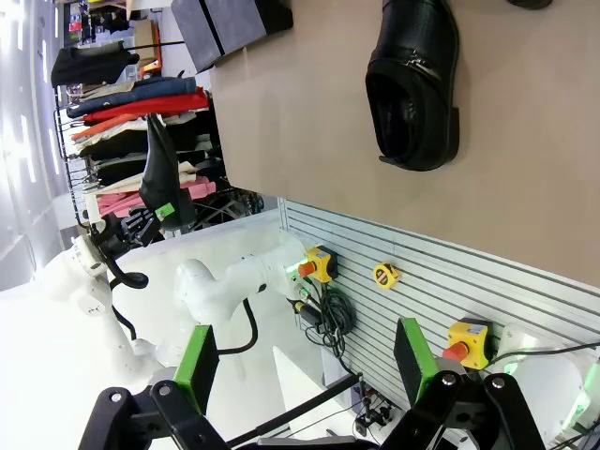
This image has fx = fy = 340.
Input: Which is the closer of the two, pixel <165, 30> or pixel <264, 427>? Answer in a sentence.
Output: Pixel <264, 427> is nearer the lens.
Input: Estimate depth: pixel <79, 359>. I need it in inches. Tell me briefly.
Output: Approximately 63.9 inches.
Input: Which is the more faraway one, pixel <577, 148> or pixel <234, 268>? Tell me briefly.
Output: Pixel <234, 268>, by depth.
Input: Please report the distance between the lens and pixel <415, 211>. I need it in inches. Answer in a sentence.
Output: The camera is 18.9 inches from pixel <415, 211>.
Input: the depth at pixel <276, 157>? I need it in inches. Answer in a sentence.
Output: It's 31.0 inches away.
